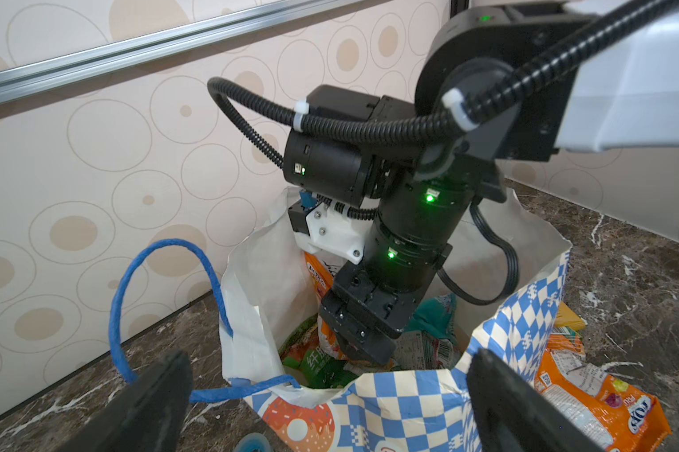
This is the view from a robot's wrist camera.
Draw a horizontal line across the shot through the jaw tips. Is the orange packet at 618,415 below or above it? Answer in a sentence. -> In the shot, the orange packet at 618,415 is below the jaw tips.
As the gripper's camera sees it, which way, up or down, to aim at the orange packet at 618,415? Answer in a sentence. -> As shown by the wrist cam, the gripper reaches the orange packet at 618,415 in aim by moving down.
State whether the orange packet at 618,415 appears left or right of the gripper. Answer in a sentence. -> The orange packet at 618,415 is positioned to the gripper's right.
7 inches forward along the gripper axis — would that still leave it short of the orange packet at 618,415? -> Nope.
